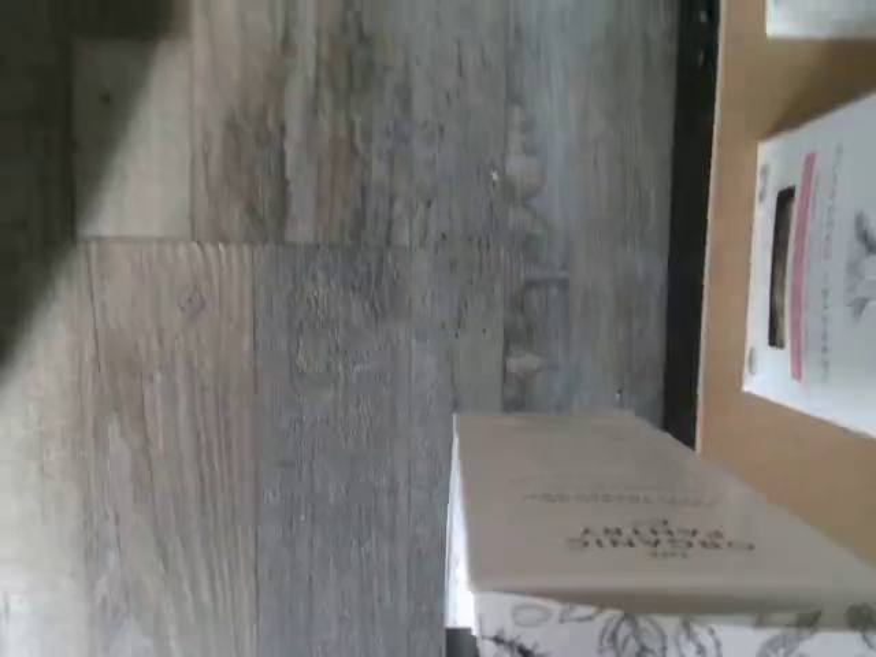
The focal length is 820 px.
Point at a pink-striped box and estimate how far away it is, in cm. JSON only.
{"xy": [821, 274], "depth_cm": 32.8}
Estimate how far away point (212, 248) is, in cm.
46.3
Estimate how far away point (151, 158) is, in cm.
45.7
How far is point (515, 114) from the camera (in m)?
0.464
